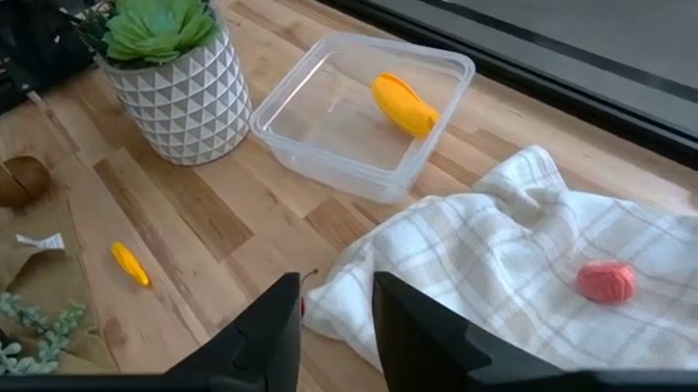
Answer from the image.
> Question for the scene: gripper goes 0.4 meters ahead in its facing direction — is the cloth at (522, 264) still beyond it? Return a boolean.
False
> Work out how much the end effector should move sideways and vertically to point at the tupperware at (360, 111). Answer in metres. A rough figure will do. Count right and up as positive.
(+0.05, +0.01)
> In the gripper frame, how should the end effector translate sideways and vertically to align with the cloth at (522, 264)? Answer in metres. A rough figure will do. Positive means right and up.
(+0.15, -0.08)
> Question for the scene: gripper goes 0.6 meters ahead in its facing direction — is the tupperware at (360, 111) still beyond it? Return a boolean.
False
